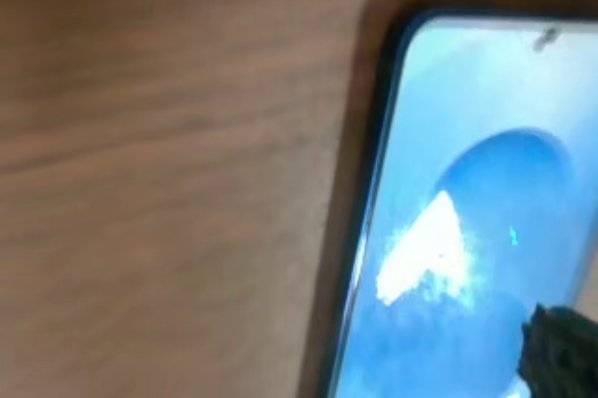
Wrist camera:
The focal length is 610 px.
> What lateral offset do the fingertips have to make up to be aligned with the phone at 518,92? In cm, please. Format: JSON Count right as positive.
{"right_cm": 6.1}
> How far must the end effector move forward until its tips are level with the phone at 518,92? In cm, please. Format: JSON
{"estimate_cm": 5.6}
